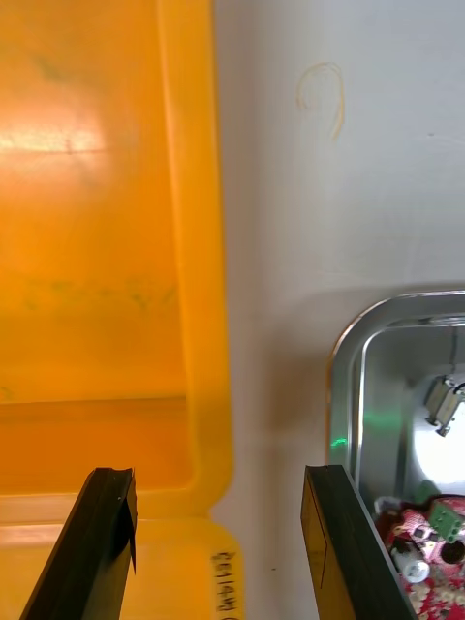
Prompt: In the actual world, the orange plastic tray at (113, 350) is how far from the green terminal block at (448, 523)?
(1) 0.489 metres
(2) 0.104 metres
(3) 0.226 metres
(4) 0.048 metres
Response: (3) 0.226 metres

